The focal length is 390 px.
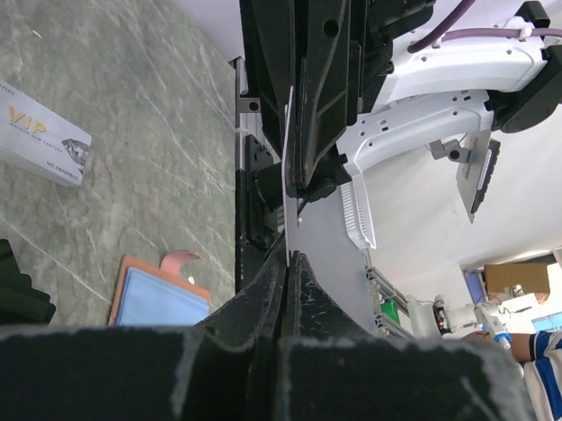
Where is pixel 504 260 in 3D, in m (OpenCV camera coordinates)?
(1.421, 0.320, 2.356)

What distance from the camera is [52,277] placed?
0.950 ft

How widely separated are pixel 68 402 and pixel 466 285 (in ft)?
8.622

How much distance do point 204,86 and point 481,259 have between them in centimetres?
224.4

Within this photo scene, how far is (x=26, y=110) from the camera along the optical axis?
30.5 centimetres

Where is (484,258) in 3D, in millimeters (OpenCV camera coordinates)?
(1249, 293, 2293)

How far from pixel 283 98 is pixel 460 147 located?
84.9 centimetres

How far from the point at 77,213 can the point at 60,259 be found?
0.044 m

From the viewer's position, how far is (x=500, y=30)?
0.378 m

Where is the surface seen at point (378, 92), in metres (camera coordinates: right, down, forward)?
(0.092, -0.112, 0.360)

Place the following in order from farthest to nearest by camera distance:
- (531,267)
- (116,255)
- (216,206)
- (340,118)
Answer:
(531,267) → (216,206) → (116,255) → (340,118)

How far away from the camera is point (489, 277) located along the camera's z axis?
230.3cm

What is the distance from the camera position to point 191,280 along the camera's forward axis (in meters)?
0.414

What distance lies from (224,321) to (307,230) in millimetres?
660

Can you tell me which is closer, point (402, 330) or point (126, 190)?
point (126, 190)

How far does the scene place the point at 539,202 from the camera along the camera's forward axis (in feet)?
5.704

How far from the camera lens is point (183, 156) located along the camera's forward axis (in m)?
0.479

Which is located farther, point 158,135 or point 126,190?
point 158,135

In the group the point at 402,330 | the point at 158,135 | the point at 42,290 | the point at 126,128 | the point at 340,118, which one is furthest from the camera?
the point at 402,330

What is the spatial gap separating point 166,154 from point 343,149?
220 mm

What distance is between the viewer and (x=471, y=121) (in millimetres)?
459

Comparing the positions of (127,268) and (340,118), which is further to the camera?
(127,268)

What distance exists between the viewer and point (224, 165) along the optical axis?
551mm
